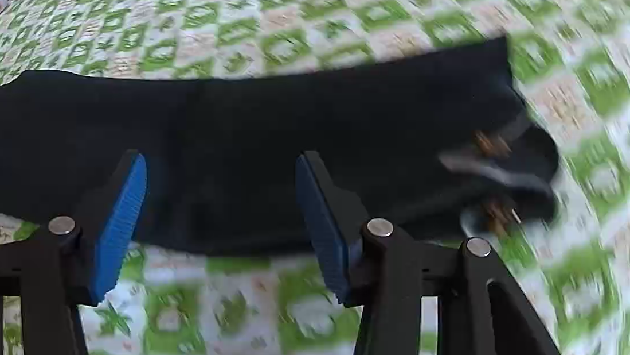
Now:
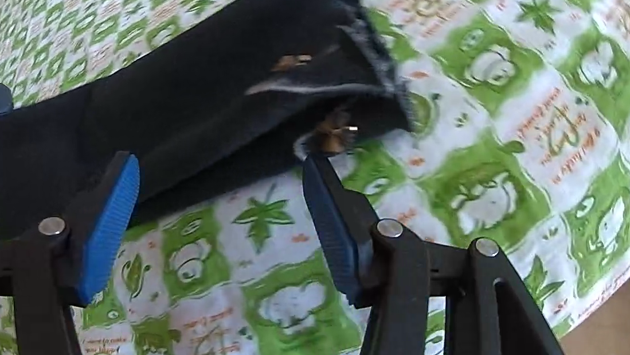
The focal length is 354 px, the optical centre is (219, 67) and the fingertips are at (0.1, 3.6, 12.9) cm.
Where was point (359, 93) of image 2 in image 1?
[534, 187]
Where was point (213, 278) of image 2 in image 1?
[342, 336]
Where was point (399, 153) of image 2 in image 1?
[534, 241]
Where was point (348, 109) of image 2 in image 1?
[515, 197]
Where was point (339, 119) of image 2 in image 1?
[508, 205]
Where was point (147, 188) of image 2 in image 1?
[264, 223]
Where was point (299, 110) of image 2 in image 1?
[485, 191]
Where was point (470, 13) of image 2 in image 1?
[596, 127]
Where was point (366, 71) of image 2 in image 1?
[548, 171]
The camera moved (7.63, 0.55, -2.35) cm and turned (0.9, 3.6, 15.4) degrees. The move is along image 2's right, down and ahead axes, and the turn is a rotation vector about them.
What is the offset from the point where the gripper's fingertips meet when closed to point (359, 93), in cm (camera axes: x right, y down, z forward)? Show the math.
Match in image 1: (534, 187)
Lens distortion: too large to triangulate
Estimated depth ≈ 12.3 cm
Right of the camera ≈ 5.2 cm
Down from the camera ≈ 1.0 cm
From the fingertips = (right, down, depth) − fingertips = (5.2, 1.0, 12.3) − (0.1, 3.6, 12.9) = (5.1, -2.6, -0.6) cm
Would the fingertips close on that exact spot? no
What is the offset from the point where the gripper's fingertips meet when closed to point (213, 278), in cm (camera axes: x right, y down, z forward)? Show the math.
Match in image 1: (342, 336)
Lens distortion: too large to triangulate
Estimated depth ≈ 13.7 cm
Right of the camera ≈ -0.3 cm
Down from the camera ≈ 9.4 cm
From the fingertips = (right, down, depth) − fingertips = (-0.3, 9.4, 13.7) − (0.1, 3.6, 12.9) = (-0.4, 5.8, 0.8) cm
Would the fingertips close on that exact spot? no
